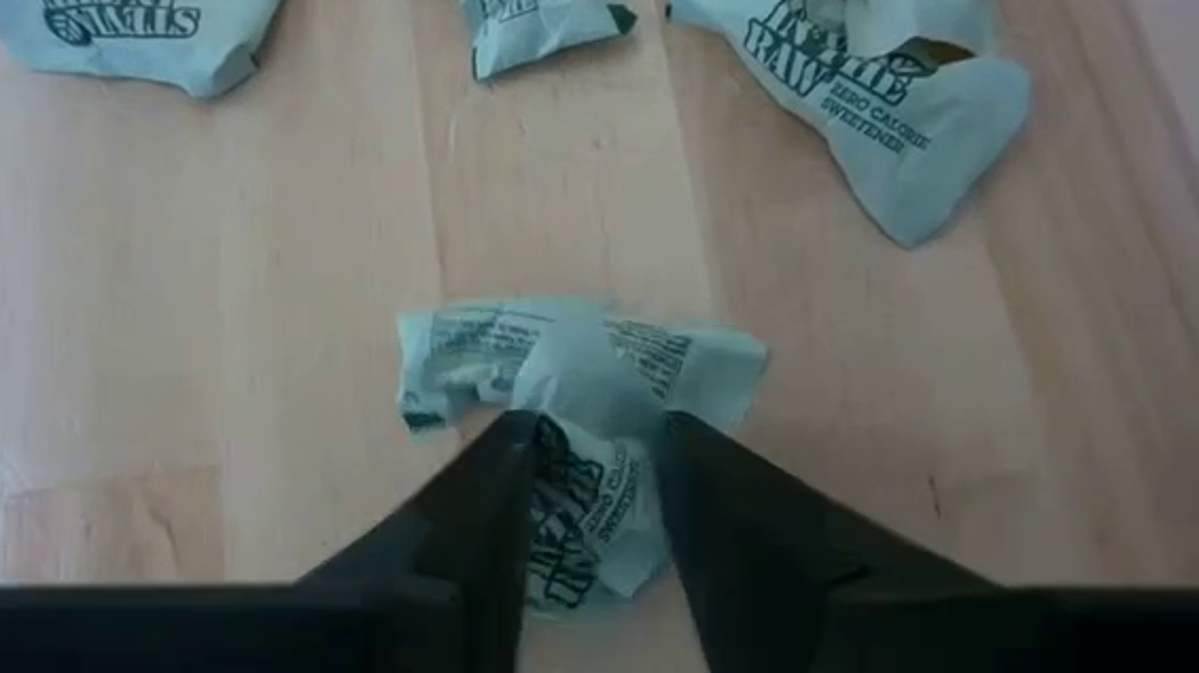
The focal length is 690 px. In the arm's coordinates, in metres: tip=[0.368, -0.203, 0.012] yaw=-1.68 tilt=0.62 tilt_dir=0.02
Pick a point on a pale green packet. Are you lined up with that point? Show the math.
Pale green packet: pixel (164, 26)
Where the gripper would land if lowered vertically: (600, 444)
Offset right in the picture ≈ -0.080 m
Offset up in the picture ≈ 0.077 m
Picture right, in the arm's axes = (cos(yaw), sin(yaw)) = (cos(-1.68), sin(-1.68)) = (-0.109, -0.994)
Picture up, in the arm's axes = (-sin(yaw), cos(yaw)) = (0.994, -0.109)
Move = offset right * picture right + offset up * picture up = -0.080 * (-0.109, -0.994) + 0.077 * (0.994, -0.109) = (0.085, 0.071) m
Target = tip + move = (0.368, -0.203) + (0.085, 0.071) = (0.453, -0.132) m
Length of the move = sqrt(0.085^2 + 0.071^2) = 0.111 m
Lined up (within 0.02 m)? 0.111 >= 0.02, so no
